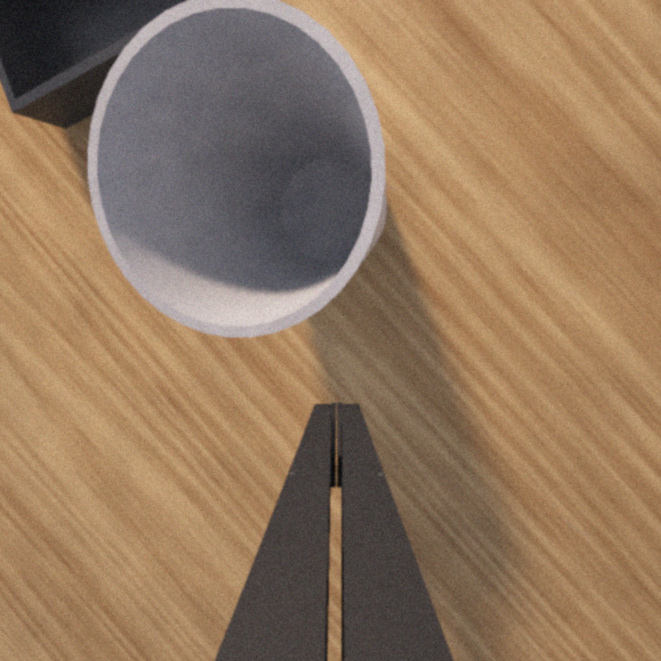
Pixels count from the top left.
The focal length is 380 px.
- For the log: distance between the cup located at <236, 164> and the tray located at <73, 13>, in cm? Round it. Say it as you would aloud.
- Fifteen centimetres
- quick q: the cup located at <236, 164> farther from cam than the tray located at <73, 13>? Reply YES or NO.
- NO
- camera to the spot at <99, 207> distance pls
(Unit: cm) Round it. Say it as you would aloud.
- Ten centimetres
